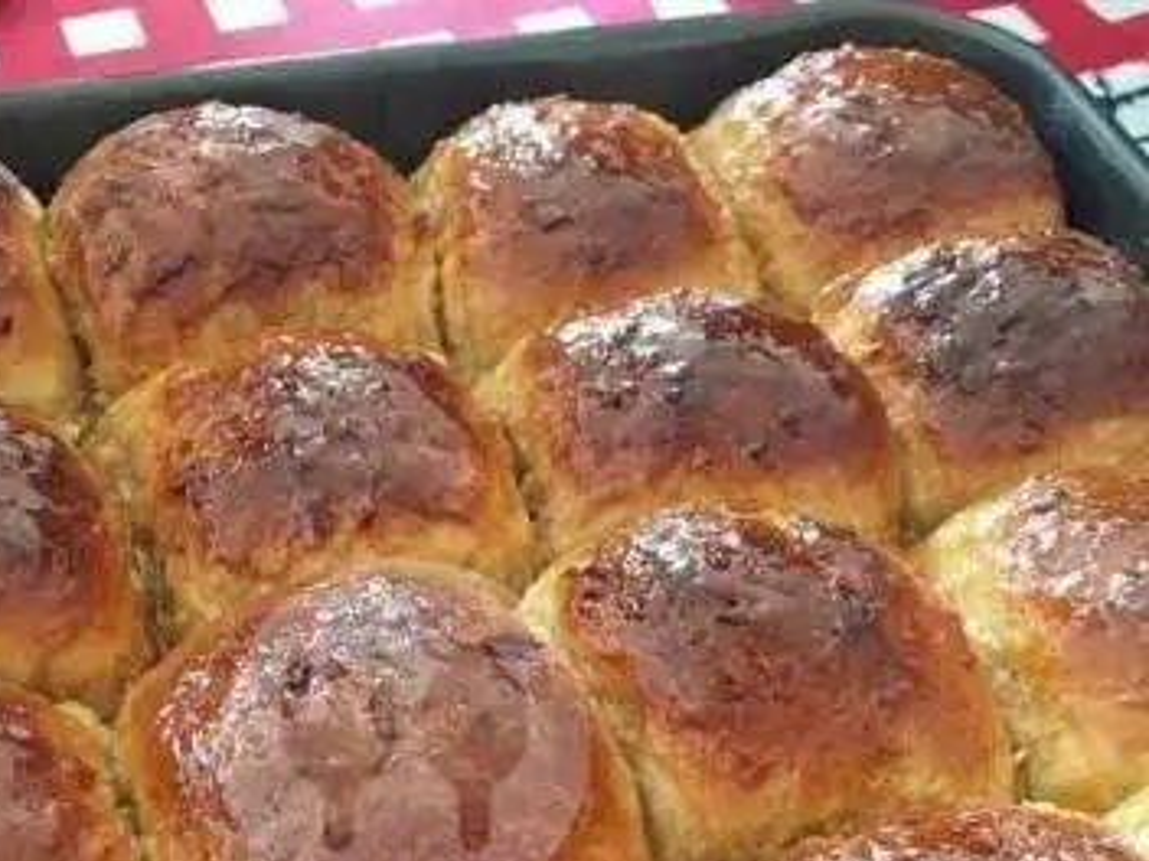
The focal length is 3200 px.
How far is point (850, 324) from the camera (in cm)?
54.1
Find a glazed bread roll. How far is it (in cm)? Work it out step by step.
Position in the image: (373, 787)
Opposite edges: (132, 781), (634, 794)
Size in the image = √((634 − 132)² + (794 − 781)²) = 502 px
Real size ≈ 7.0 cm
Distance from the camera = focal length × real size / size in the image = 3200 × 7.0 / 502 = 44.6 cm
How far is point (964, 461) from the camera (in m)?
0.52
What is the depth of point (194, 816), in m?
0.45
